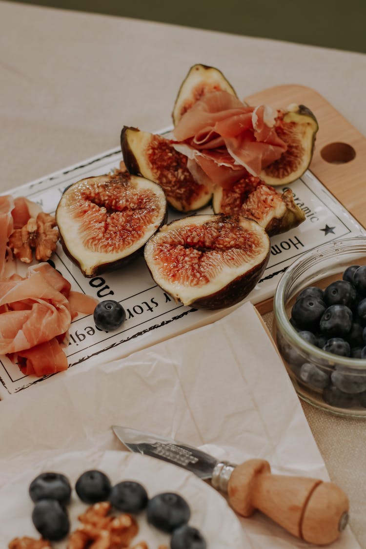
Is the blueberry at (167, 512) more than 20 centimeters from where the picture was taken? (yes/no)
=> yes
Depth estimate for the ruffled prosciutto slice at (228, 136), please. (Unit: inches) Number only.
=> 19.5
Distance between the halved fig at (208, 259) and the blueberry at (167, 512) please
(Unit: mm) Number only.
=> 138
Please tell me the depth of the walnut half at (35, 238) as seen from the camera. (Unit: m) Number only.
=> 0.493
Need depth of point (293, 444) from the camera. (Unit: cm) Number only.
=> 40.3
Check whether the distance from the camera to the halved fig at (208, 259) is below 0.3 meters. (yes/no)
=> no
